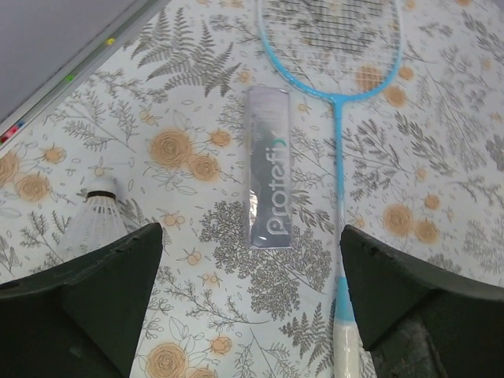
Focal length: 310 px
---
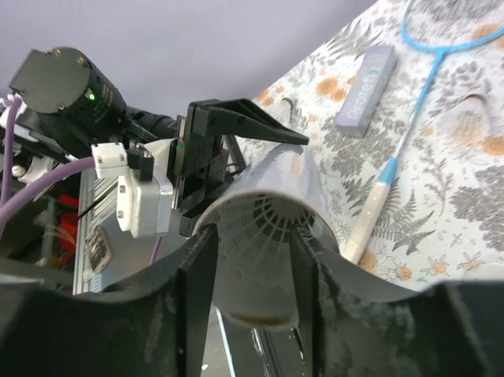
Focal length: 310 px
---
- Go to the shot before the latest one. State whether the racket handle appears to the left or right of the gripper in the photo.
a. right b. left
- a.
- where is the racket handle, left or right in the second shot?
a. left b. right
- b.
